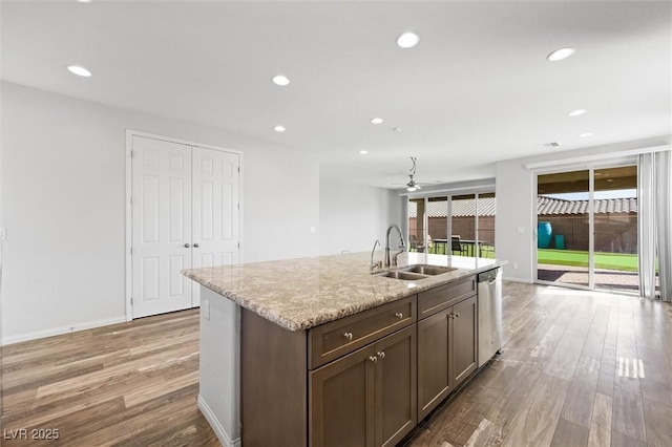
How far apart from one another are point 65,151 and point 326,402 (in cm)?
381

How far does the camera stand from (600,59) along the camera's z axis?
2322 millimetres

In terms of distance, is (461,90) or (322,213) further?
(322,213)

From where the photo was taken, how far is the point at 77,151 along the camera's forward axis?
3.12 m

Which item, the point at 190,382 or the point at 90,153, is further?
the point at 90,153

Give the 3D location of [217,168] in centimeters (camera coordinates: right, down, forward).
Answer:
(-176, -82, 416)

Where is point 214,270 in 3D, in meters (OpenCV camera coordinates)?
(-0.85, 0.33, 1.97)

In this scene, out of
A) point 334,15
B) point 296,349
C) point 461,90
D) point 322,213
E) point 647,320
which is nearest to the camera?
point 296,349

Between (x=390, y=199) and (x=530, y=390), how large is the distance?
887cm

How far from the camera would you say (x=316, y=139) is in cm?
458

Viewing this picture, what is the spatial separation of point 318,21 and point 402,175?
6311 mm

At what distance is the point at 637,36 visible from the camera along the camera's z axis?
202 centimetres

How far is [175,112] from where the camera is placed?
11.5ft

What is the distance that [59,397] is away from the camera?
1948 millimetres

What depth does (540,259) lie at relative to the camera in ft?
18.4

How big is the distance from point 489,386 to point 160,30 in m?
3.57

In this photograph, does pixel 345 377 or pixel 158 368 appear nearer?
pixel 345 377

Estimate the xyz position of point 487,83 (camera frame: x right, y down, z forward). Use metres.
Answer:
(1.47, -1.36, 2.72)

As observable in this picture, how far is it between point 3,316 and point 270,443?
3.33m

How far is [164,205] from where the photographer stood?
12.1ft

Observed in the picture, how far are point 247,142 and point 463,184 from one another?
706 centimetres

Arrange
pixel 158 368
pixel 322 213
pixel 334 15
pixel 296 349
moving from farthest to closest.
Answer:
pixel 322 213, pixel 158 368, pixel 334 15, pixel 296 349

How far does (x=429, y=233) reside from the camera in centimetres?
977
